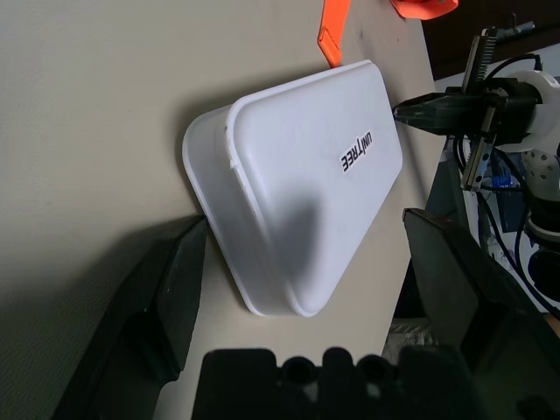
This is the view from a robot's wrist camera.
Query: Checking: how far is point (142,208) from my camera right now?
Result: The photo places point (142,208) at a depth of 0.106 metres.
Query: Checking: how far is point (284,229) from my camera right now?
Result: The photo places point (284,229) at a depth of 0.121 metres.
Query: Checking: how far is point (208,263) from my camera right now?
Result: The photo places point (208,263) at a depth of 0.130 metres.
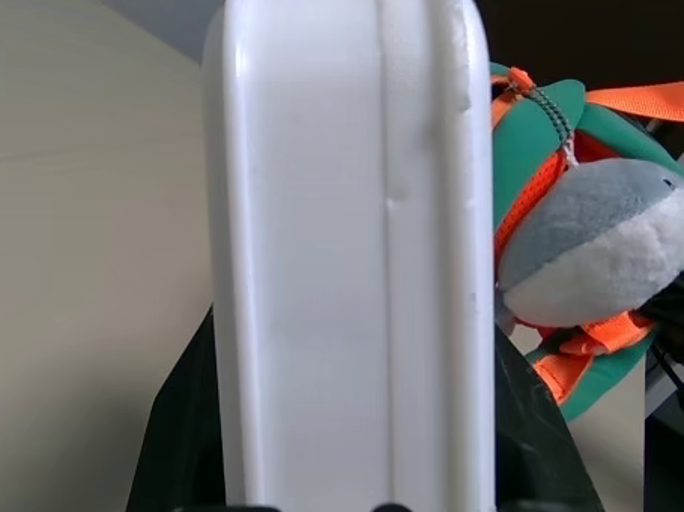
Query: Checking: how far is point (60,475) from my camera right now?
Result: The photo places point (60,475) at a depth of 0.262 metres.
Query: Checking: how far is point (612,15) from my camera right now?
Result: The photo places point (612,15) at a depth of 1.905 metres.
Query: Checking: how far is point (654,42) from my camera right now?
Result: The photo places point (654,42) at a depth of 1.913 metres.
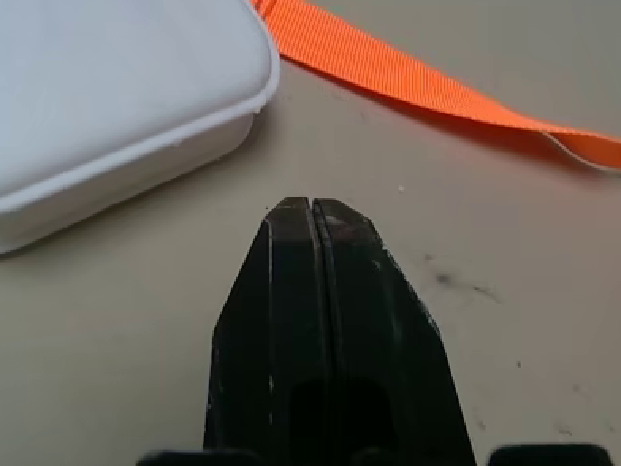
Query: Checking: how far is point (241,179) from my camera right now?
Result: The photo places point (241,179) at a depth of 0.156 metres.
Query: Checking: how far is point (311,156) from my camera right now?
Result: The photo places point (311,156) at a depth of 0.167 metres.
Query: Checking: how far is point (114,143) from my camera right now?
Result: The photo places point (114,143) at a depth of 0.122 metres.
